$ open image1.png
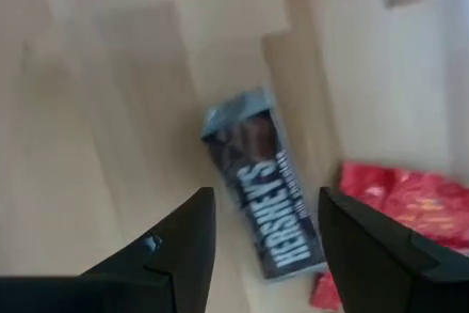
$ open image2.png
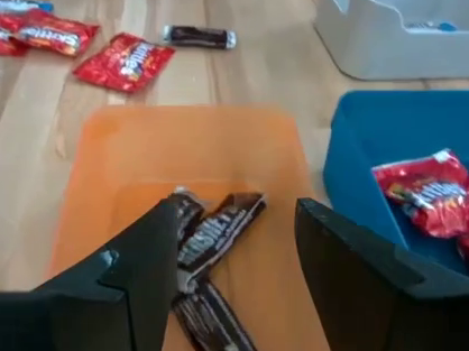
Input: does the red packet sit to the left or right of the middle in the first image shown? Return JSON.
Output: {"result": "right"}
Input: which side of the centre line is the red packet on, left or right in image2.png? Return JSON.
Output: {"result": "left"}
